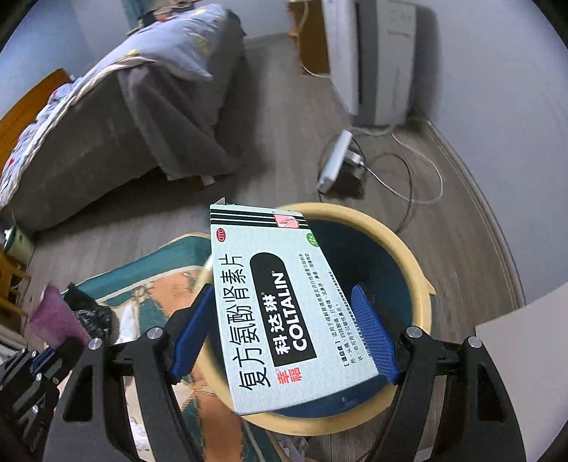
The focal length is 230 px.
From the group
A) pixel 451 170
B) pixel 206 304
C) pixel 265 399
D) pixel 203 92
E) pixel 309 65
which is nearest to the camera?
pixel 265 399

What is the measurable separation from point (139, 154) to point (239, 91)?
0.838m

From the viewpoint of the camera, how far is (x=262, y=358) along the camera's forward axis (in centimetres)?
8.0

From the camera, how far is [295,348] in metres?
0.088

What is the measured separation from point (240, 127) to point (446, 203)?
2.700 ft

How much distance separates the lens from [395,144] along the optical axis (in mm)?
682

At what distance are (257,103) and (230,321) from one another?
1.113 m

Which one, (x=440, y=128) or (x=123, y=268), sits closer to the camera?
(x=123, y=268)

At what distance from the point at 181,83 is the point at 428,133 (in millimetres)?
823

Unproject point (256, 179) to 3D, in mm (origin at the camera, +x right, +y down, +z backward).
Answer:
(-85, -159, -686)

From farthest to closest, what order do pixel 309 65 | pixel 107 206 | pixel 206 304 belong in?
1. pixel 309 65
2. pixel 107 206
3. pixel 206 304

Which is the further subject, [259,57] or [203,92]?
[259,57]

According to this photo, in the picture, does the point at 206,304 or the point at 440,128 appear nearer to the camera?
the point at 206,304

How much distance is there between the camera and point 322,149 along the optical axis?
0.716 m

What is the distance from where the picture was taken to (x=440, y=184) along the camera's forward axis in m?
0.565

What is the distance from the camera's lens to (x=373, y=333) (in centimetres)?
8.2

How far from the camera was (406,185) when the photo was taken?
58.4 cm

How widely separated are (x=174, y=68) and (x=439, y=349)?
681 mm

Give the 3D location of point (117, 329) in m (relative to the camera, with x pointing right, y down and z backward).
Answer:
(-0.256, 0.151, -0.253)

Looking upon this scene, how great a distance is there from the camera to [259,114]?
910 millimetres

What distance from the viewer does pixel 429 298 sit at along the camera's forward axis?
0.187 metres

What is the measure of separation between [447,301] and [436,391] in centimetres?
21.1

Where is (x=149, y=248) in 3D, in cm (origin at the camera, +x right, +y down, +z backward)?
(-42.6, 5.4, -62.3)
